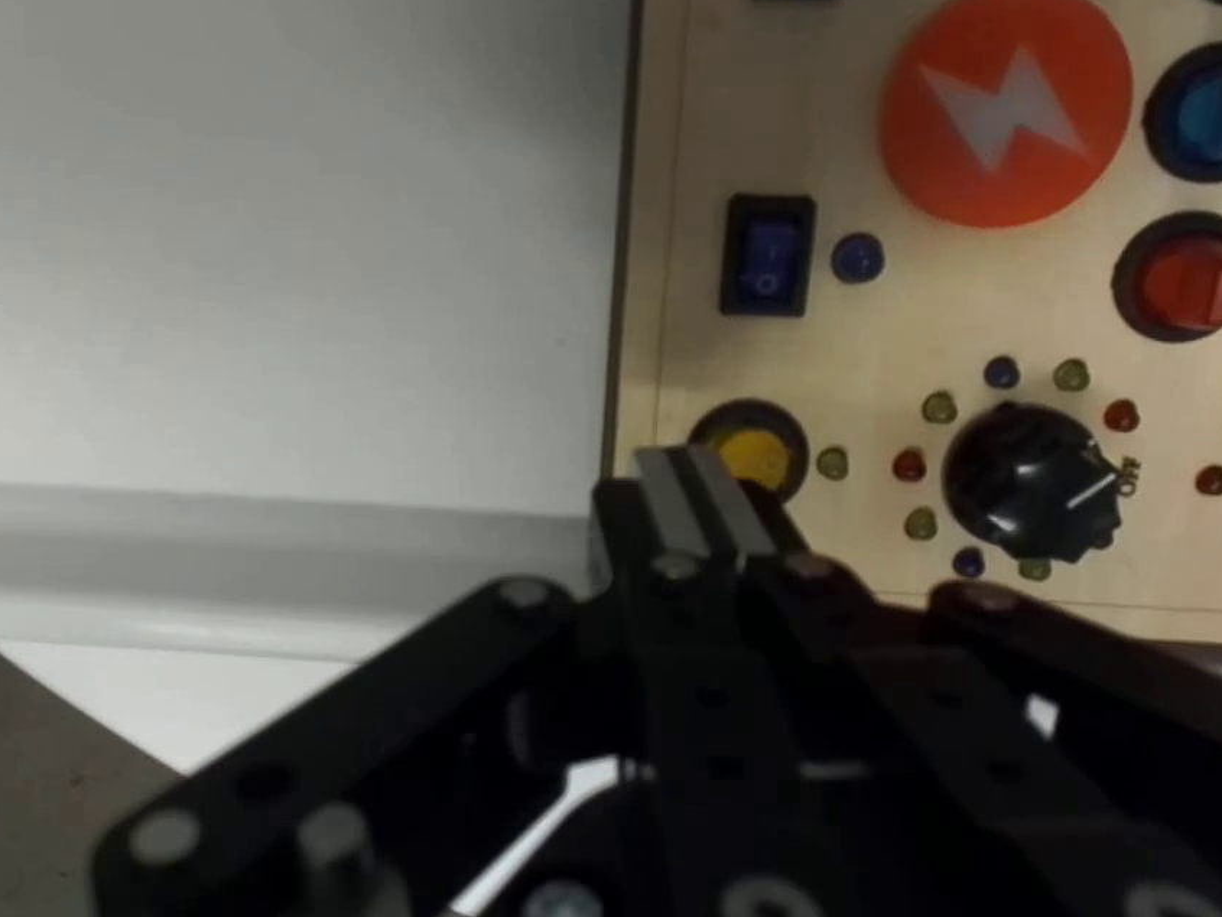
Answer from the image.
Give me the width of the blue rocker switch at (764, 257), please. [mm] about 16 millimeters
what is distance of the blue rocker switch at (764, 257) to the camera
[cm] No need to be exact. about 19 centimeters
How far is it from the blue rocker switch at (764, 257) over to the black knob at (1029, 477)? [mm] about 61 millimeters
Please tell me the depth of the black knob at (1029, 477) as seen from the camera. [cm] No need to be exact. about 19 centimeters
